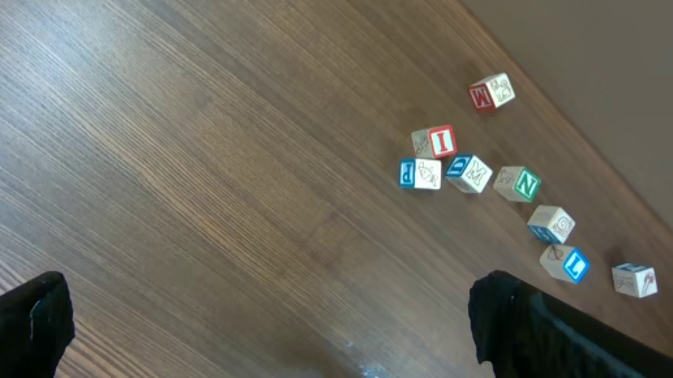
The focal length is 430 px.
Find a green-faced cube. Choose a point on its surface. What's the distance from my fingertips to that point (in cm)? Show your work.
Where the fingertips would meet: pixel (275, 294), depth ≈ 9.5 cm
Green-faced cube: pixel (517, 184), depth ≈ 46.0 cm
Ahead = object depth − fingertip depth = 46.0 − 9.5 = 36.5 cm
Right of the fingertips ≈ 26.0 cm
Down from the fingertips ≈ 1.0 cm
Distance = √(ahead² + right² + down²) = √(36.5² + 26.0² + 1.0²) = 44.8 cm
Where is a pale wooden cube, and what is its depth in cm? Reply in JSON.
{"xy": [635, 280], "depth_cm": 49.7}
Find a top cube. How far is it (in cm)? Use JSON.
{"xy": [491, 91], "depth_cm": 45.9}
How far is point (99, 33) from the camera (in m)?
0.39
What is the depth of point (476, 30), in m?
0.50
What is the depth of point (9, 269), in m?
0.35
